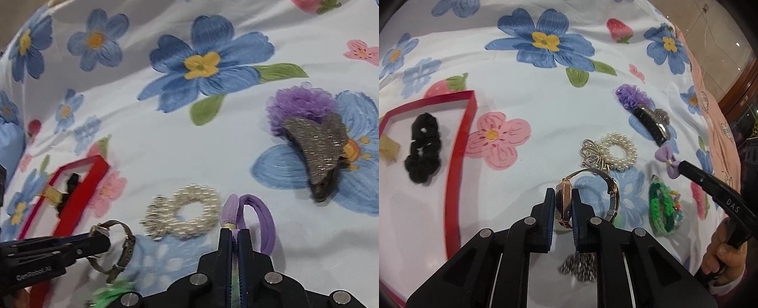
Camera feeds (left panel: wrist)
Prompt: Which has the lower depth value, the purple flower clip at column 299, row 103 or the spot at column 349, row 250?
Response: the spot at column 349, row 250

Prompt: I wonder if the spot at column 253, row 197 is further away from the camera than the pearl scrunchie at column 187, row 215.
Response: no

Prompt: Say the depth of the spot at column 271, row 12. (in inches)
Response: approximately 14.6in

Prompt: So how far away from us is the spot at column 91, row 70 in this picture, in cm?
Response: approximately 52.6cm

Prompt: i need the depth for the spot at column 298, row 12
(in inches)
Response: approximately 13.6in

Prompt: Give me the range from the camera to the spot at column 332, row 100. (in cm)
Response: approximately 19.6cm

